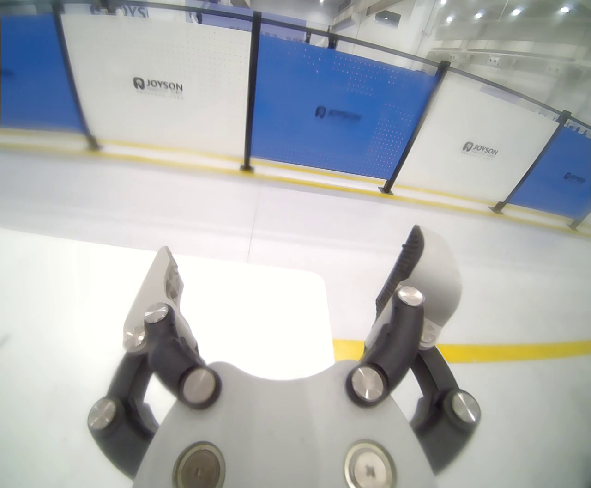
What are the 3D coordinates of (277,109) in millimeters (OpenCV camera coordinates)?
(-130, -1060, 1830)

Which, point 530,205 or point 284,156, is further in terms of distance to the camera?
point 530,205

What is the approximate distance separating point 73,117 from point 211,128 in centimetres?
124.7

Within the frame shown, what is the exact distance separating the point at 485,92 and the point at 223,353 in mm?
2625

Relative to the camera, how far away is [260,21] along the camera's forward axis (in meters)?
1.468

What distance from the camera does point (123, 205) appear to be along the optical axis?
58.13 inches

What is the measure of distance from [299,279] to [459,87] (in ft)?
7.436

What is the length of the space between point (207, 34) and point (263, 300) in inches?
76.68

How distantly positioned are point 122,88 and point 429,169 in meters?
2.845

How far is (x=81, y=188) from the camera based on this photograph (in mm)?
1531

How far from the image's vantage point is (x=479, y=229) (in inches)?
77.68

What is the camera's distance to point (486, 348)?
109.8 cm

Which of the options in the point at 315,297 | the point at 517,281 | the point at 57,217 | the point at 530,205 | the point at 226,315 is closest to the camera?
the point at 226,315

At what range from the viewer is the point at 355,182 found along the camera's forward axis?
2234mm

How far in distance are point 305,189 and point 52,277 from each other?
175.7 cm

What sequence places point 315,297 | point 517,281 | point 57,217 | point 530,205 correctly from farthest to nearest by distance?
point 530,205 → point 517,281 → point 57,217 → point 315,297

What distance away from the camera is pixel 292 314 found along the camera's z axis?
0.416 m

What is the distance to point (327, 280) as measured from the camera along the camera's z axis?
129.7cm

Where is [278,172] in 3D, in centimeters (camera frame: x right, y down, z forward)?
(-13.9, -60.5, 210.1)

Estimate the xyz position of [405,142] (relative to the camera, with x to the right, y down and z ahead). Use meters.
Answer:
(1.044, -0.872, 2.018)

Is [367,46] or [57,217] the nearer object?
[57,217]

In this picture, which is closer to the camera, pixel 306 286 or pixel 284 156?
pixel 306 286

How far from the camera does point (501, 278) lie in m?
1.523
